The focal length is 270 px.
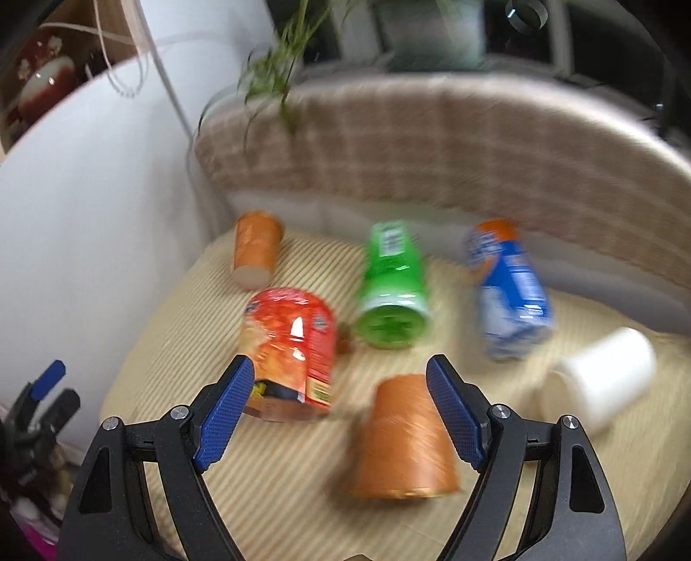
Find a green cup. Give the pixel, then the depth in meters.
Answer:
[391, 289], 0.202 meters

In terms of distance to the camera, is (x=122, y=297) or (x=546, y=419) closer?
(x=546, y=419)

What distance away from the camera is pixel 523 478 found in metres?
0.13

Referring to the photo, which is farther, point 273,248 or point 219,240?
point 219,240

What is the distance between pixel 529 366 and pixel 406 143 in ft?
0.79

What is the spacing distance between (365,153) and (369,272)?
13.7 centimetres

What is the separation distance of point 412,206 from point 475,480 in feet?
0.91

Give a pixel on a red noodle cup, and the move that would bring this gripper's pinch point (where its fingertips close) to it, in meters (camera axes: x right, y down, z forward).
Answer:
(290, 350), offset (-0.037, 0.007, 0.051)

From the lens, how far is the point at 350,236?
1.232 feet

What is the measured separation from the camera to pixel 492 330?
0.582 ft

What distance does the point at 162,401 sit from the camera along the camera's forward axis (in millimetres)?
250

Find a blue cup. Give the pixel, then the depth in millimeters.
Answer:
[510, 294], 172 millimeters

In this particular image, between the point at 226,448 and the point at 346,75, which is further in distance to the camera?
the point at 346,75

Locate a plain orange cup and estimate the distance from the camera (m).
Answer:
(404, 440), 0.132 m

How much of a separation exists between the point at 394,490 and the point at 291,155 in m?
0.36

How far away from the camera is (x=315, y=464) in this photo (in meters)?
0.18

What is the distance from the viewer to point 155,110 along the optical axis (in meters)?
0.29

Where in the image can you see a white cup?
(600, 380)

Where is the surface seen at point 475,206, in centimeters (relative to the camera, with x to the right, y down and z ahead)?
(13.7, -8.3, 23.7)

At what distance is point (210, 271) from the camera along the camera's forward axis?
38.2cm

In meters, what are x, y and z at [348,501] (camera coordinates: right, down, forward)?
(0.006, 0.167, 0.158)

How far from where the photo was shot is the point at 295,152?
30.3 cm
